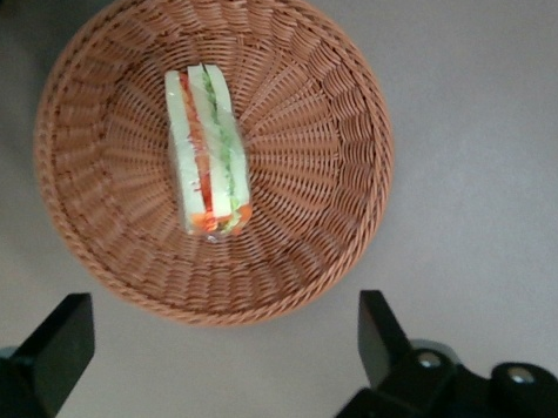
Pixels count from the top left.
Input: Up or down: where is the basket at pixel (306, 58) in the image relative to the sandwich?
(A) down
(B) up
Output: (B) up
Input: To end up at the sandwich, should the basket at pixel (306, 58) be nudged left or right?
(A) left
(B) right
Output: (A) left
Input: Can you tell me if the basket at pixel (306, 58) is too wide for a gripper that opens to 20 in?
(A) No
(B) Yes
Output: (A) No
